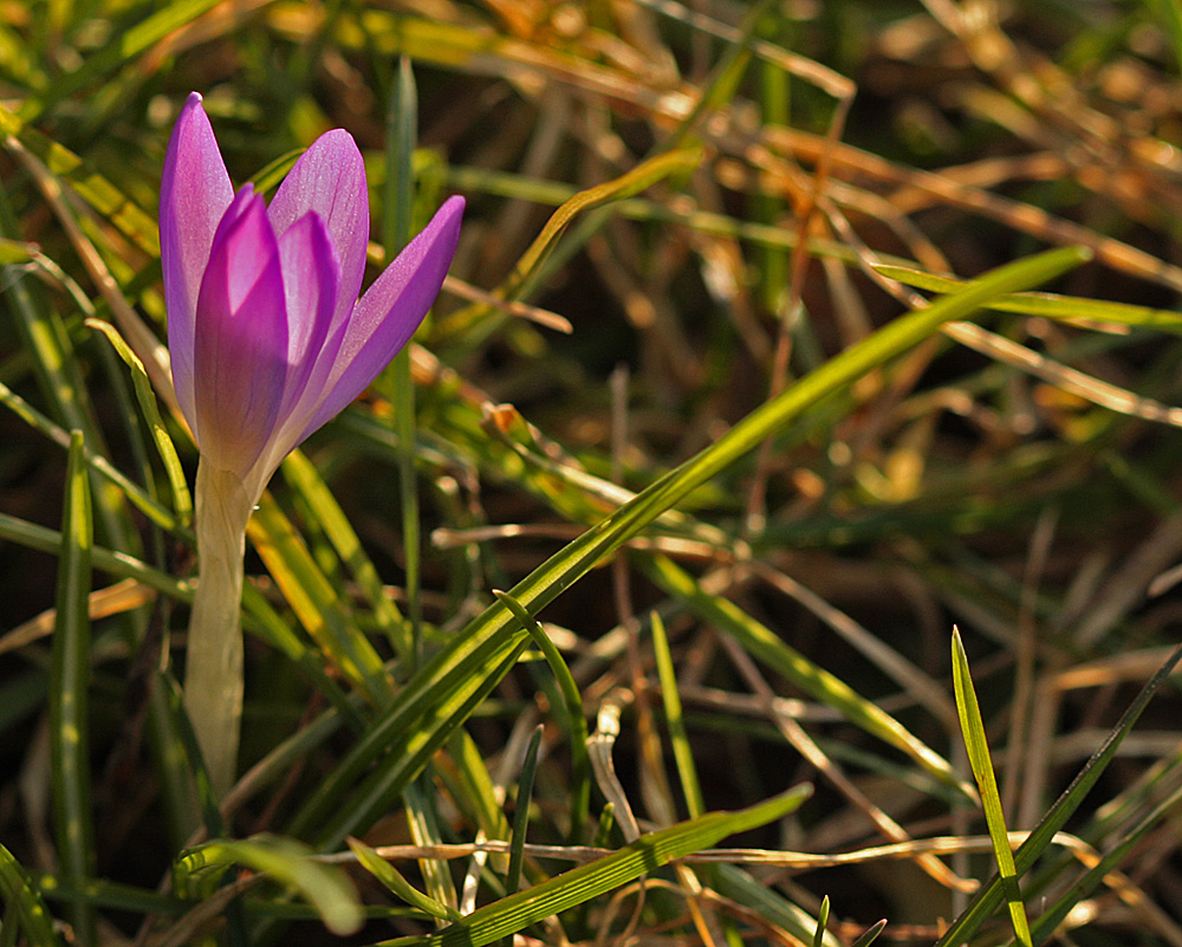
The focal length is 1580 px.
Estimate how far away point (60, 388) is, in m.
0.209
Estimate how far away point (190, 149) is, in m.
0.163
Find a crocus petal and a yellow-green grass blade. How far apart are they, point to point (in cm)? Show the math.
Crocus petal: at (188, 232), depth ≈ 16.3 cm
Yellow-green grass blade: at (609, 537), depth ≈ 17.6 cm
Offset in the image plane ≈ 5.4 cm
Depth offset = 17.6 - 16.3 = 1.3 cm
Straight-line distance = sqrt(offset in the image plane^2 + depth offset^2) = sqrt(5.4^2 + 1.3^2) = 5.6 cm
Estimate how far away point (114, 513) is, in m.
0.214
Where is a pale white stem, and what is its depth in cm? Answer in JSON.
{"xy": [218, 623], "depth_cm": 18.1}
